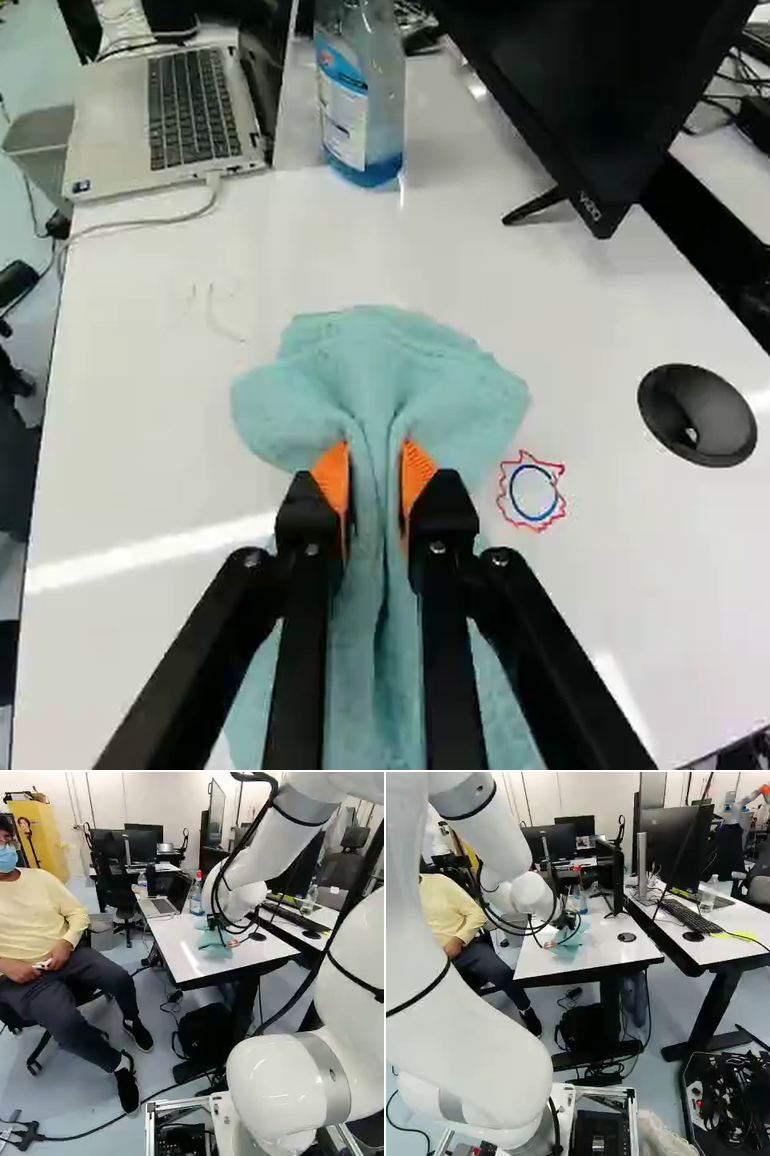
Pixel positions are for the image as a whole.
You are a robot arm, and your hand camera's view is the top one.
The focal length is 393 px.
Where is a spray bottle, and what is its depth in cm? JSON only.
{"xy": [361, 97], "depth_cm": 35.7}
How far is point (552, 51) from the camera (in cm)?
34.0
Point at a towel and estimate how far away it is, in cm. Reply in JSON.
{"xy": [387, 352], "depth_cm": 20.3}
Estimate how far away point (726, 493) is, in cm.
27.9
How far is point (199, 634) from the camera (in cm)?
10.1
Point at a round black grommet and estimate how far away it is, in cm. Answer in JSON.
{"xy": [696, 416], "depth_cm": 30.6}
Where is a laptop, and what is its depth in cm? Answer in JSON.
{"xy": [166, 117], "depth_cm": 48.4}
